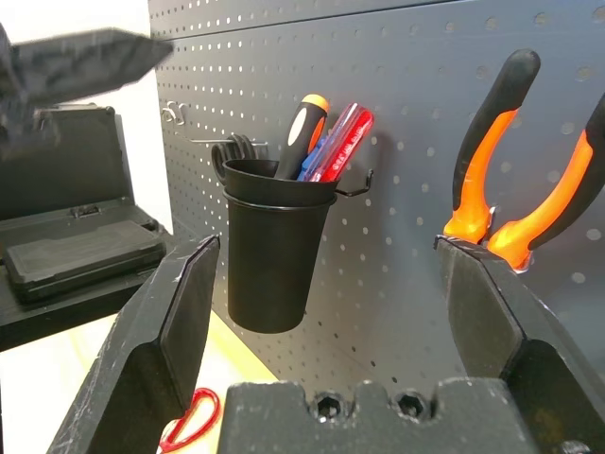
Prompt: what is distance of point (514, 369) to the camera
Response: 0.080 meters

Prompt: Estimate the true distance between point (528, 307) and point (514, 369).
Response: 0.014 meters

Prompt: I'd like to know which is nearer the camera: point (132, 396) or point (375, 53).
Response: Point (132, 396)

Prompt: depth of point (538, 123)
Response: 0.194 meters

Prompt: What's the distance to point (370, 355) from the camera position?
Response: 0.338 meters

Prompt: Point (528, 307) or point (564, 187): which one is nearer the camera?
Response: Point (528, 307)

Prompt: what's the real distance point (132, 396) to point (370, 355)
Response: 0.295 meters

